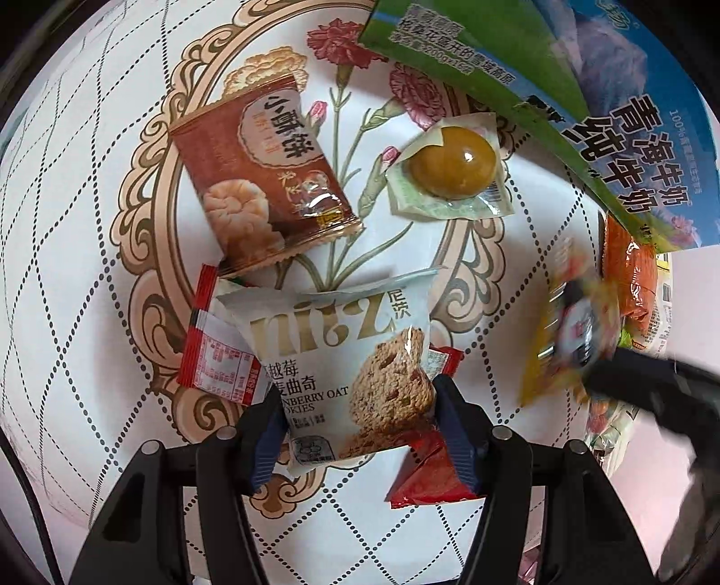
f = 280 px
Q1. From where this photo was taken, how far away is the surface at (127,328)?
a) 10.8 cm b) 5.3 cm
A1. a) 10.8 cm

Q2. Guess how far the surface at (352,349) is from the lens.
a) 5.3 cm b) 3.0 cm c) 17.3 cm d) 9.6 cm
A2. d) 9.6 cm

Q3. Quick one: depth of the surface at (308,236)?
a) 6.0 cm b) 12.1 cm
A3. b) 12.1 cm

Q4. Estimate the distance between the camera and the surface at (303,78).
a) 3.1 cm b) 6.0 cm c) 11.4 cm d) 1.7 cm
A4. c) 11.4 cm

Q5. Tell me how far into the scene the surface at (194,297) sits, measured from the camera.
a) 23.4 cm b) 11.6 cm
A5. b) 11.6 cm

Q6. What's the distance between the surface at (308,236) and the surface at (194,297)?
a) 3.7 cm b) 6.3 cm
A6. b) 6.3 cm

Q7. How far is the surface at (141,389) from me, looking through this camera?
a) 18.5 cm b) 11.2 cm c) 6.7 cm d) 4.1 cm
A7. b) 11.2 cm

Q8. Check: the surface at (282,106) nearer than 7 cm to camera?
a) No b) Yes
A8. a) No

